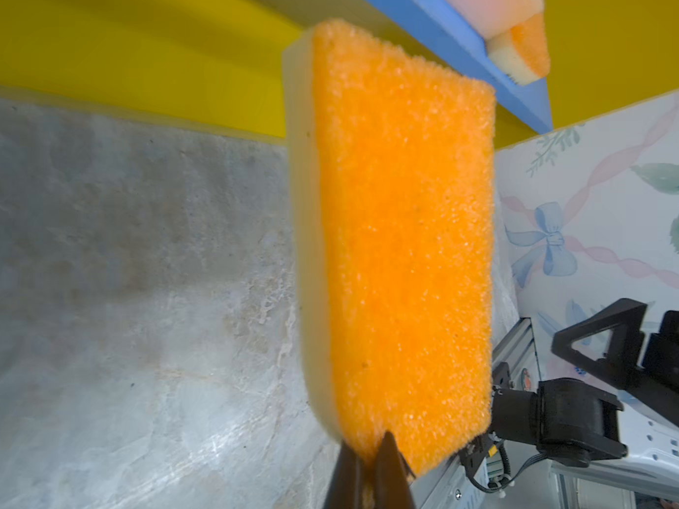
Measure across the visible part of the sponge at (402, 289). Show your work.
True span ≈ 11.2 cm
Endpoints: (386, 43), (414, 472)
Apparent span = √((414 - 386)² + (472 - 43)²) = 430 px
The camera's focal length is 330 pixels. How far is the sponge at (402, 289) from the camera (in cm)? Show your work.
Distance = focal length × true span / apparent span = 330 × 11.2 / 430 = 8.6 cm
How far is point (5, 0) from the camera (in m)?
0.13
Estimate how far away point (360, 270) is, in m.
0.08
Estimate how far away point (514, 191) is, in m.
0.71
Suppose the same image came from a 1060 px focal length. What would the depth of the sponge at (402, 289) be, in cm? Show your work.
Distance = focal length × true span / apparent span = 1060 × 11.2 / 430 = 27.6 cm
